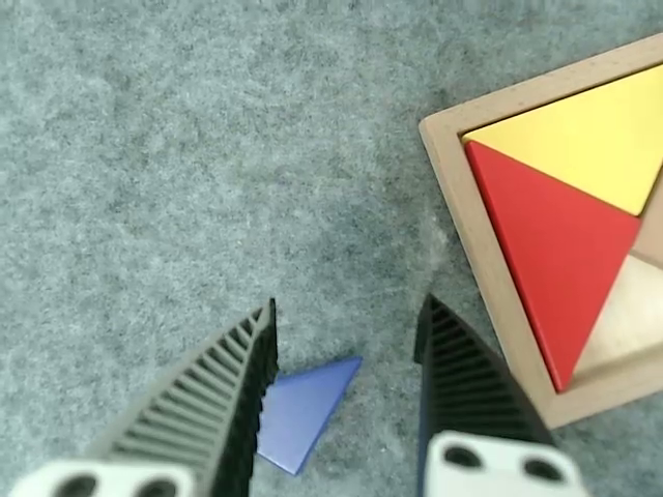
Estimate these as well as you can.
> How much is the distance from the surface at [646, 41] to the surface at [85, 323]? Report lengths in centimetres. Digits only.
24.3
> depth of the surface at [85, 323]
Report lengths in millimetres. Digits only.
184
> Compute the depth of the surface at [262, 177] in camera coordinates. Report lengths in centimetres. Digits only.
18.6
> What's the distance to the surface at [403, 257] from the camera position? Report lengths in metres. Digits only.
0.182
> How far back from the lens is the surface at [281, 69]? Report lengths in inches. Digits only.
7.4
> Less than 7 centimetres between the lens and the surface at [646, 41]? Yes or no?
No
